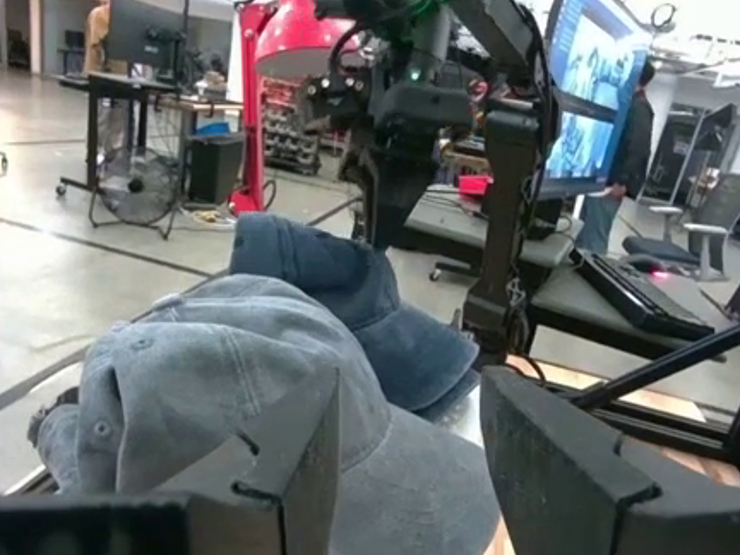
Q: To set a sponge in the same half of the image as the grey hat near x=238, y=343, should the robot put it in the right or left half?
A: left
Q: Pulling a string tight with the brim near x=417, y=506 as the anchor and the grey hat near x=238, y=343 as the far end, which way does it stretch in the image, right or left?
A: left
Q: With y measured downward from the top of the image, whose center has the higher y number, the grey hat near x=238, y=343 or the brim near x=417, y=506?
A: the brim
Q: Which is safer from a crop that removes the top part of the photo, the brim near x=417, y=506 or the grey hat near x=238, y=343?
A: the brim
